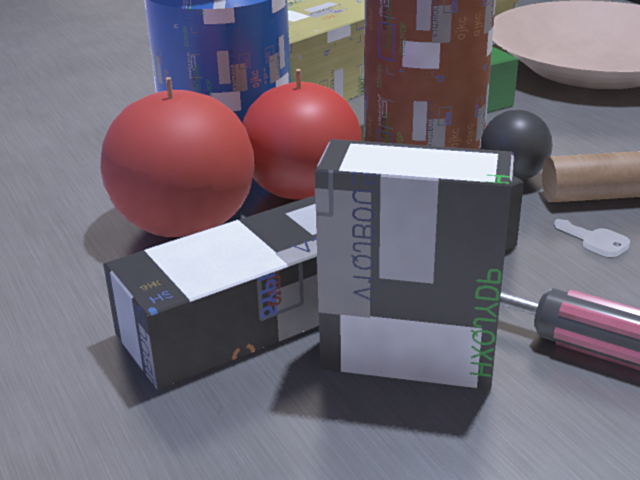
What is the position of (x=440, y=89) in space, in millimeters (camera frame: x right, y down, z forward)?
(67, -84, 496)

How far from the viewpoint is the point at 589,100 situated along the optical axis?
606 millimetres

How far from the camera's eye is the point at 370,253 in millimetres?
332

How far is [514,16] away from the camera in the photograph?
69.9cm

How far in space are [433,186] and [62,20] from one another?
57.5 centimetres

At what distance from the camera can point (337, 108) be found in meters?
0.47

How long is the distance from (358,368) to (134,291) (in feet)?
0.31

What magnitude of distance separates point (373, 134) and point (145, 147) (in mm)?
161

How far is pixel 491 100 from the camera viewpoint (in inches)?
23.10

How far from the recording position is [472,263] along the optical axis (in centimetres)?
32.5

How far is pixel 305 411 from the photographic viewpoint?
1.133ft

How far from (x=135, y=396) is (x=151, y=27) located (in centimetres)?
24.0

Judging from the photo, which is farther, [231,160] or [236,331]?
[231,160]

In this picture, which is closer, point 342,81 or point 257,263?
point 257,263

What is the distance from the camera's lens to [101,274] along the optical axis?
1.419ft

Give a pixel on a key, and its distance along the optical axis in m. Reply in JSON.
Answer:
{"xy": [597, 239], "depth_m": 0.444}

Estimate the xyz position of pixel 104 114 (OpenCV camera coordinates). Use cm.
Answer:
(-14.6, -8.5, 60.4)

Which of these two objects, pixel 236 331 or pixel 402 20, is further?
pixel 402 20
